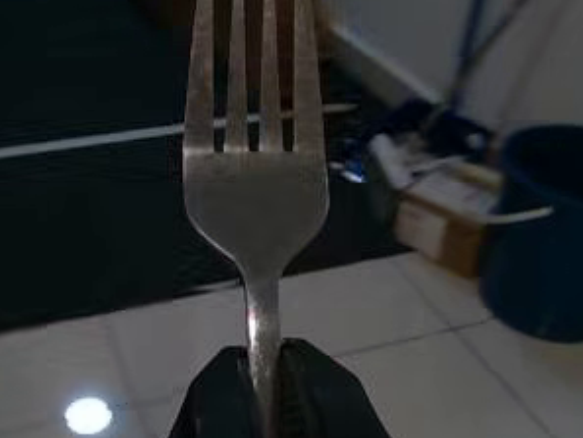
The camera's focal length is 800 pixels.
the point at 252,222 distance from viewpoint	4.8in.
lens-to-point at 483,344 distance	50.1in.
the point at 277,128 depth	5.2in.
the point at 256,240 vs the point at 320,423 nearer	The point at 320,423.
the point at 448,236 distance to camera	54.9in.
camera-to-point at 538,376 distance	48.3in.
